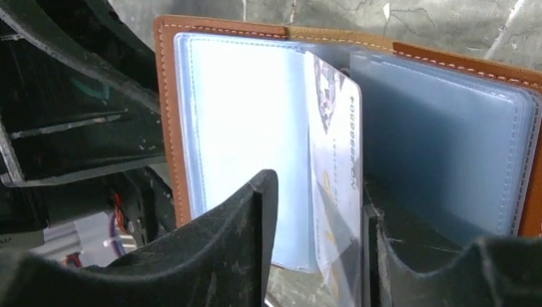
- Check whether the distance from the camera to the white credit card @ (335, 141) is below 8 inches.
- yes
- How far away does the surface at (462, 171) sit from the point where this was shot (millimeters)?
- 110 millimeters
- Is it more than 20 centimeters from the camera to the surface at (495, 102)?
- no
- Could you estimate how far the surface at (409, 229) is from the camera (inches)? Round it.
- 3 inches
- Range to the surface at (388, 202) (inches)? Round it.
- 4 inches
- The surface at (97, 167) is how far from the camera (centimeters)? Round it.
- 21 centimeters
